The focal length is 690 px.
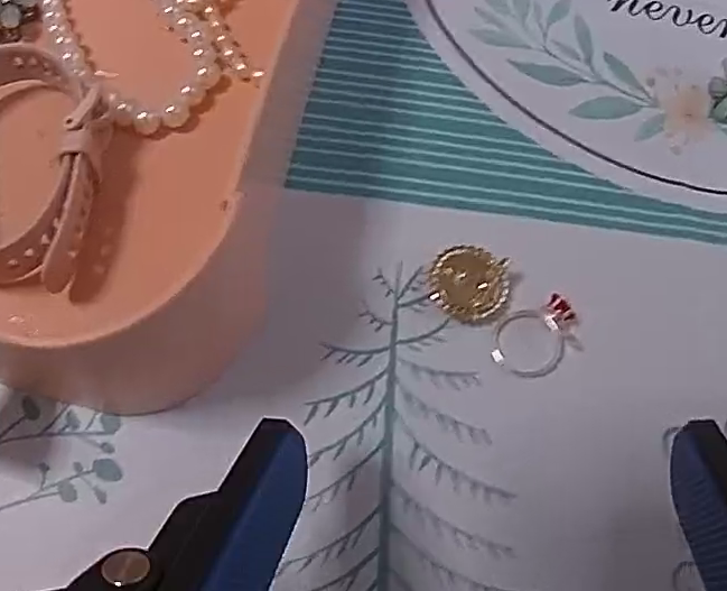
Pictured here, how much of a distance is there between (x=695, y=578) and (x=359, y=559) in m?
0.08

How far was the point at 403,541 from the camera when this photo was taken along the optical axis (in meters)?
0.15

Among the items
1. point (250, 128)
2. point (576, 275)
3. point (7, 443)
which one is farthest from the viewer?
point (576, 275)

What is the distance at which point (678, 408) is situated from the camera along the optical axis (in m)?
0.16

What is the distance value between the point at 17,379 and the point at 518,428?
0.12 meters

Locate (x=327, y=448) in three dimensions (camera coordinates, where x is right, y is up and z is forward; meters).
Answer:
(-0.009, -0.035, 0.155)

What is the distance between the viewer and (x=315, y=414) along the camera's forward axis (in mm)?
158

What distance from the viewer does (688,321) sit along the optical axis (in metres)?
0.17

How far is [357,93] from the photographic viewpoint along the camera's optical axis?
7.57 inches

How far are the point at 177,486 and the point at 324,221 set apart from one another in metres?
0.07

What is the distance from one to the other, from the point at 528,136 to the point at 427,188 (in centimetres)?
3.6

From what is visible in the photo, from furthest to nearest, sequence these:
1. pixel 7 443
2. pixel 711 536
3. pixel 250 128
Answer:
pixel 7 443 → pixel 250 128 → pixel 711 536

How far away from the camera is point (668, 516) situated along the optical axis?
0.15m

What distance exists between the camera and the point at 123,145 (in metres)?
0.18

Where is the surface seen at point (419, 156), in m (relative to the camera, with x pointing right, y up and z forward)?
(0.015, 0.038, 0.186)

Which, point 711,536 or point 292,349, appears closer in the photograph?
point 711,536

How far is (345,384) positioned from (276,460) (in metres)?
0.05

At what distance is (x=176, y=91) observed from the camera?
0.611ft

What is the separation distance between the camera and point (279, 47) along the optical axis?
0.14 metres

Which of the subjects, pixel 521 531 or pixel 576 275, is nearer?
pixel 521 531

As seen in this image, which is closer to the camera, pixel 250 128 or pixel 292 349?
pixel 250 128

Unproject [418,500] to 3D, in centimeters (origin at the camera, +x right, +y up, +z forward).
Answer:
(1.1, -4.6, 15.1)

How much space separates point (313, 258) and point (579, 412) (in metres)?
0.08
